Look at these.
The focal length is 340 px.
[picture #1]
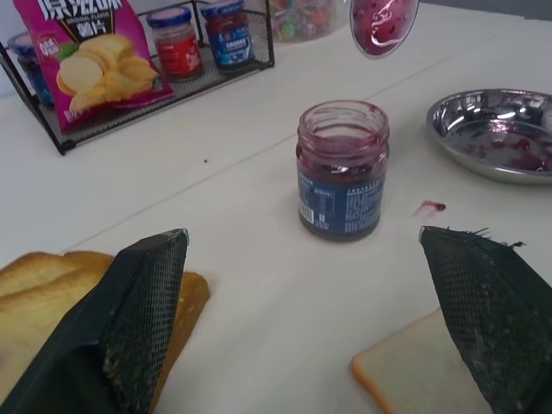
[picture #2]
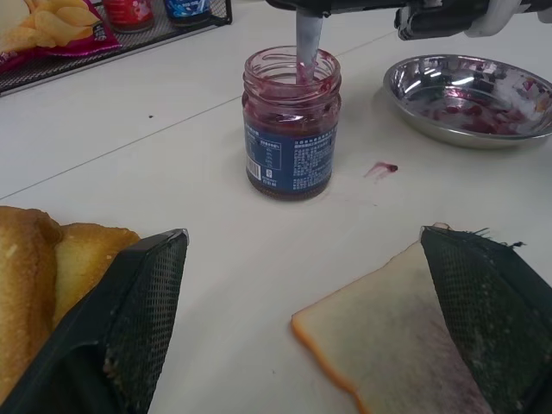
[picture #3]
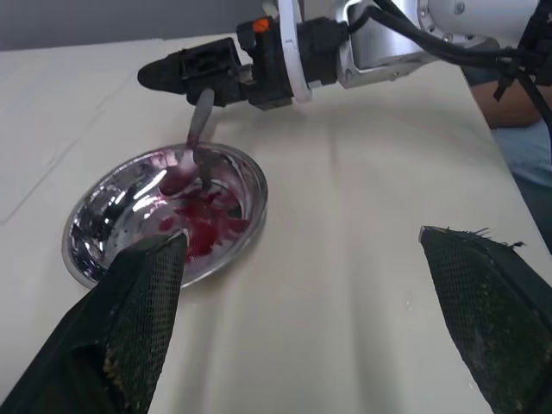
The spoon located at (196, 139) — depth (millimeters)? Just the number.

275

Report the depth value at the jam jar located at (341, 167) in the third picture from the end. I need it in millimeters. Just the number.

192

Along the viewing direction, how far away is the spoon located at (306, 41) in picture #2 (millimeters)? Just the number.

181

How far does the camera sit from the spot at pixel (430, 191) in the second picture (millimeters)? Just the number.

228

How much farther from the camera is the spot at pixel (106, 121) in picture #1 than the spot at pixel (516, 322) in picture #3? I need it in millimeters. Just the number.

330

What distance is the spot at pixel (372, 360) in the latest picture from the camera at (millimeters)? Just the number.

169

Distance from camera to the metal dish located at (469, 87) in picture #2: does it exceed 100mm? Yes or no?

Yes.

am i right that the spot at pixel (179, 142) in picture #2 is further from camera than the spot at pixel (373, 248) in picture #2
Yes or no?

Yes.

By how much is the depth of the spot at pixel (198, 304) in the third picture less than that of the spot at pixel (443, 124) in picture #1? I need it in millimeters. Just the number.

99

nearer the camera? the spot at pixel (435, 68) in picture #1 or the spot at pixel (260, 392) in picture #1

spot at pixel (260, 392) in picture #1

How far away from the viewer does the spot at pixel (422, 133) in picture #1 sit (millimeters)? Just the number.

323

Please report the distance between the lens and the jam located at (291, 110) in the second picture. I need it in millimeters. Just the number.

175

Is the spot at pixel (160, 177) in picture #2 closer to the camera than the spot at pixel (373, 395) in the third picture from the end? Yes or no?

No.

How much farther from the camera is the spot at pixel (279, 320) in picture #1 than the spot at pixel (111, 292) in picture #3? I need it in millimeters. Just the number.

127

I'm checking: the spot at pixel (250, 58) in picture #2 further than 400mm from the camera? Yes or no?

No.

